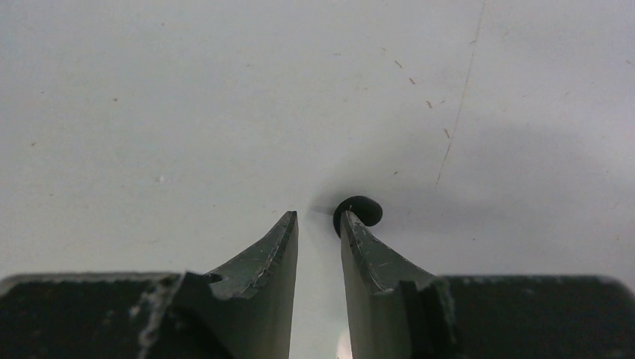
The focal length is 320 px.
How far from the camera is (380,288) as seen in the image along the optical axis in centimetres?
6.3

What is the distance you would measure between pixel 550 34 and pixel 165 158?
209mm

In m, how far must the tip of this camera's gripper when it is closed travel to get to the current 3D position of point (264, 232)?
0.031

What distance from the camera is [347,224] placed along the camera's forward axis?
0.125 meters

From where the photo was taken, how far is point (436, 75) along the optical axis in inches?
6.43

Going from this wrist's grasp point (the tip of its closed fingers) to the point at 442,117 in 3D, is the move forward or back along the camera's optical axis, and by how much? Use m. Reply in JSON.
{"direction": "forward", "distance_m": 0.020}

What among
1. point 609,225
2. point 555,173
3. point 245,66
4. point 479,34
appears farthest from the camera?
point 609,225

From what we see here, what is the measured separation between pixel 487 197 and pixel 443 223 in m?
0.031

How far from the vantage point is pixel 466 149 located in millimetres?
178

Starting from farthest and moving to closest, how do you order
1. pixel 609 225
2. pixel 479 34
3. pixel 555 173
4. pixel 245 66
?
pixel 609 225 > pixel 555 173 > pixel 479 34 > pixel 245 66

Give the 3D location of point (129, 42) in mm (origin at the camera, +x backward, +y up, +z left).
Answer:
(-129, 56, 77)

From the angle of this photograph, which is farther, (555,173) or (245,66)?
(555,173)

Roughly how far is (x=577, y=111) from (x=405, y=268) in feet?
0.599

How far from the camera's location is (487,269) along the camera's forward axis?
20.1cm

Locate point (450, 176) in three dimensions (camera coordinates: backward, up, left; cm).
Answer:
(-17.9, 0.2, -7.3)

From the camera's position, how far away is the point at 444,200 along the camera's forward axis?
0.597 ft

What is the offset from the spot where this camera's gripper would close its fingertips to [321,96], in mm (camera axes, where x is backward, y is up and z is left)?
(-2, 57, -1)

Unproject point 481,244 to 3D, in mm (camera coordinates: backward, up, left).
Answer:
(-196, -39, -98)

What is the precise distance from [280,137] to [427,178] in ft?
0.274

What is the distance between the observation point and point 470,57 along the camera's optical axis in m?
0.166

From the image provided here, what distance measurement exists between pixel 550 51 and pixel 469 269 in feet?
0.437

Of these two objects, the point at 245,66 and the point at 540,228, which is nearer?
the point at 245,66

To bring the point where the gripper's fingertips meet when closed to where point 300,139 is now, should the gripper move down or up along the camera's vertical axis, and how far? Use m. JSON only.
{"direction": "up", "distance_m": 0.037}

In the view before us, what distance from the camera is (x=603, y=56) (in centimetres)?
18.5

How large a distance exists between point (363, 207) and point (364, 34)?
0.084 metres

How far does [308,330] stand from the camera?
0.180 meters
